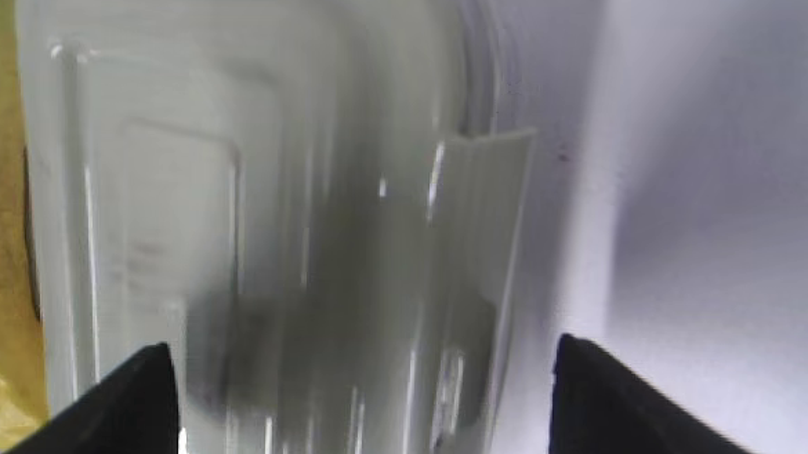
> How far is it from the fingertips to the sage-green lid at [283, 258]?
It's 2.9 cm.
